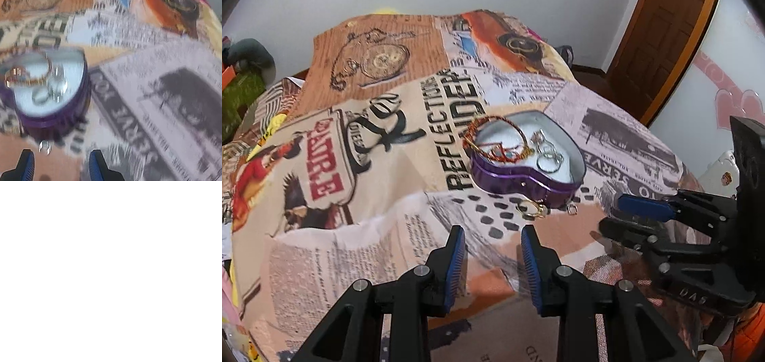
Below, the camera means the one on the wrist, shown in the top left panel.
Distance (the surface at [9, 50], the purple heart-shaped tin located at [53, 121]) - 6 in
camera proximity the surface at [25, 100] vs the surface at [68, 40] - the surface at [25, 100]
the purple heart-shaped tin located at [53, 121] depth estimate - 6 in
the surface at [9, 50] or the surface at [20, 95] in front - the surface at [20, 95]
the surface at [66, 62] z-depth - 8 in
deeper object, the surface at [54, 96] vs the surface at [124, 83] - the surface at [124, 83]
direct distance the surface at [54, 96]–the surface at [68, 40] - 5 in
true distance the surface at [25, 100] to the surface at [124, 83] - 4 in
